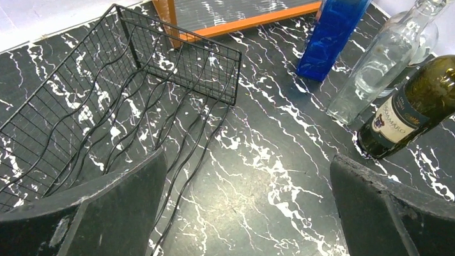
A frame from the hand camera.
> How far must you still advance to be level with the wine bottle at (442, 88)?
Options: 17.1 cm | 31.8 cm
17.1 cm
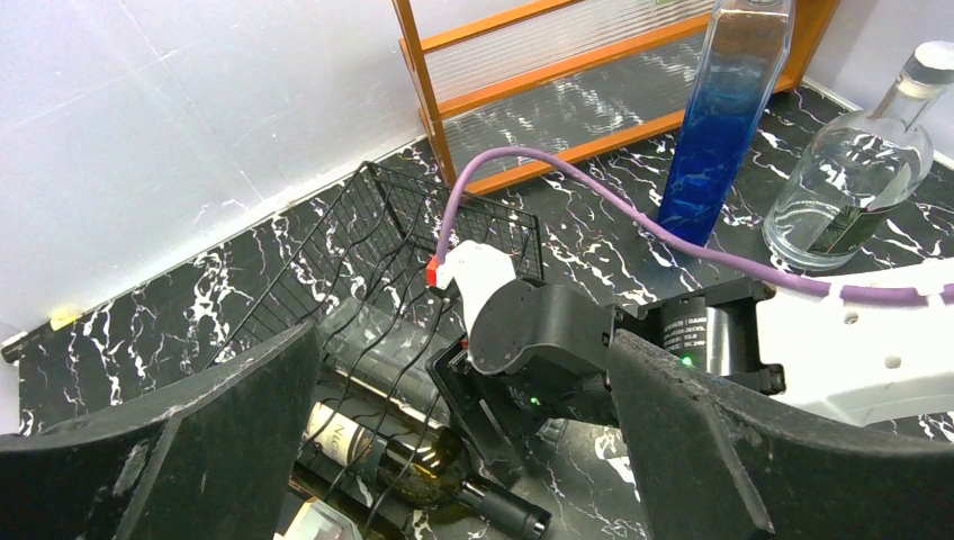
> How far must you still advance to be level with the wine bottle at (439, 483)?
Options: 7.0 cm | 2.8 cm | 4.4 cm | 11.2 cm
4.4 cm
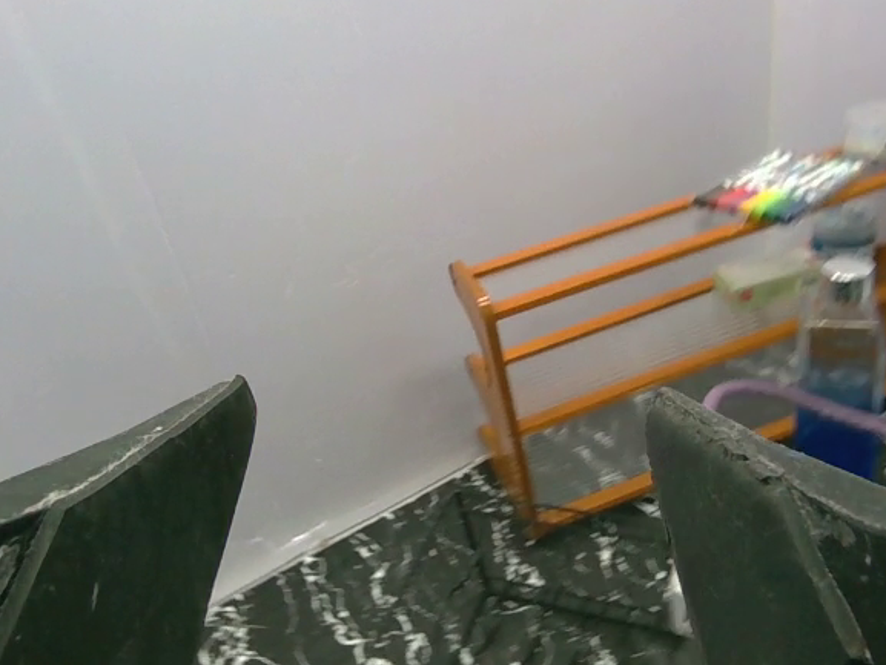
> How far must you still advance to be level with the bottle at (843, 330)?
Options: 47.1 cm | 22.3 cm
22.3 cm
